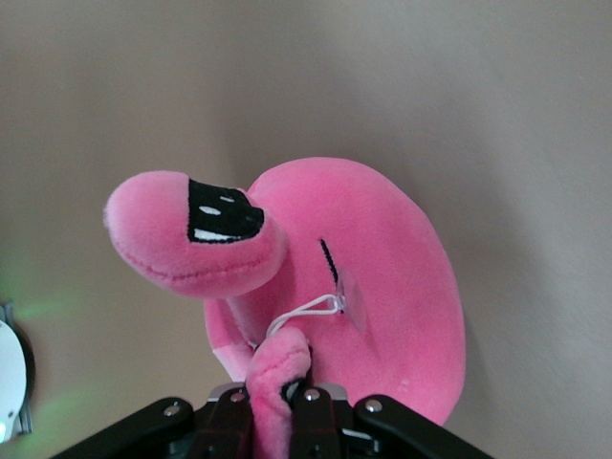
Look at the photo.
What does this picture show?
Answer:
A pink plush toy with a black-and-white face patch is by the dark jaws of a gripper, in front of a plain greyish-beige background.
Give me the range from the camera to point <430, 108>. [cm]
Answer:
29.0
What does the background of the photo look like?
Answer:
A plain greyish-beige surface
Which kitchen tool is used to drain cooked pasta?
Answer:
A colander
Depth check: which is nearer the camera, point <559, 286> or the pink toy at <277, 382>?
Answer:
pink toy at <277, 382>
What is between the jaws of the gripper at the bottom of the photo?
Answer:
Part of the pink plush toy
